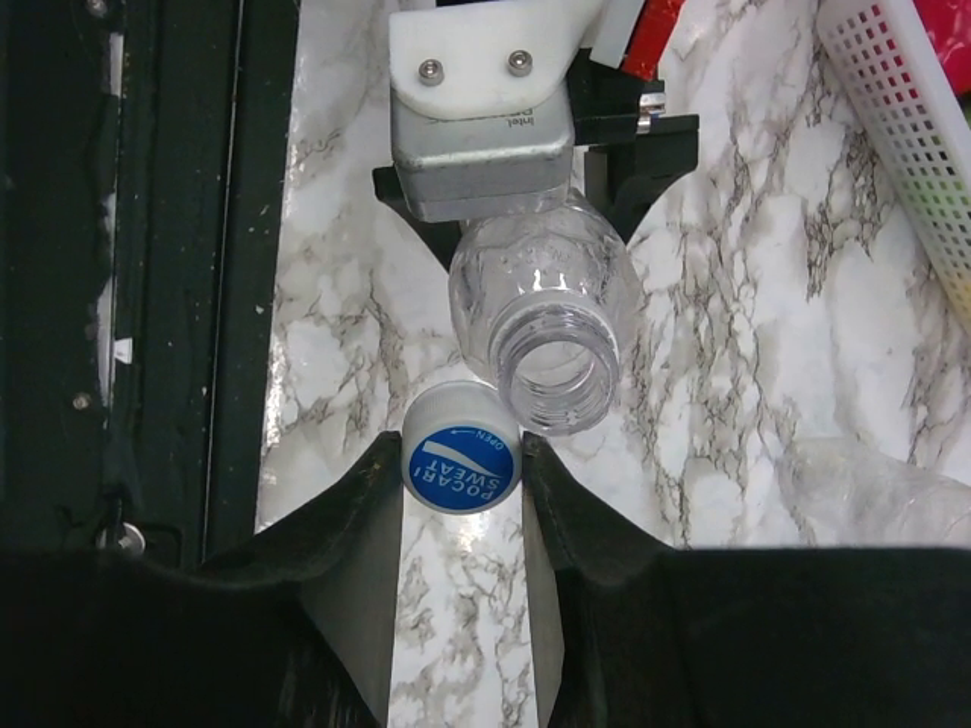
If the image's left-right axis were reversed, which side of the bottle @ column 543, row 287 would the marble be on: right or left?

left

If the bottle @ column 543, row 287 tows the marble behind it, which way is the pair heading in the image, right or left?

left

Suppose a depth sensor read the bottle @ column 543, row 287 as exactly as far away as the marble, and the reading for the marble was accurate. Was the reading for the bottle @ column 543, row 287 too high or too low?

too high

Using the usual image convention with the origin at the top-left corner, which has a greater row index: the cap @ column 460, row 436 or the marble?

the cap

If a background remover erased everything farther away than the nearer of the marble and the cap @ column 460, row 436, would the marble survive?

no

